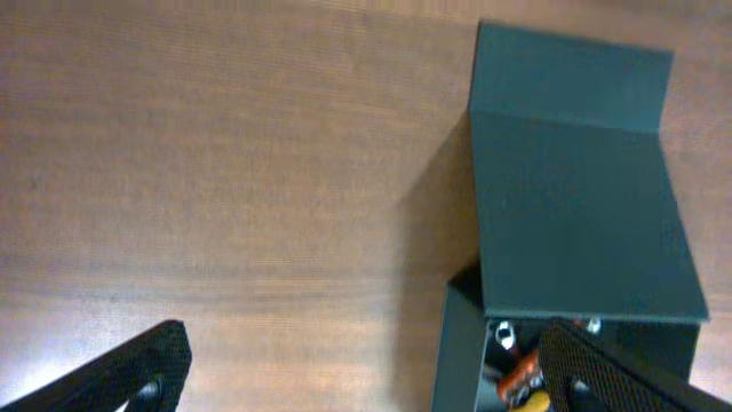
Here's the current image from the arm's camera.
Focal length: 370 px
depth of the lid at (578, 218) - 12.8 inches
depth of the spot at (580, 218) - 12.8 inches
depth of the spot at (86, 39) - 11.6 inches
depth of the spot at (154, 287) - 12.8 inches
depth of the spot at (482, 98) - 13.6 inches
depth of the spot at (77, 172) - 12.0 inches
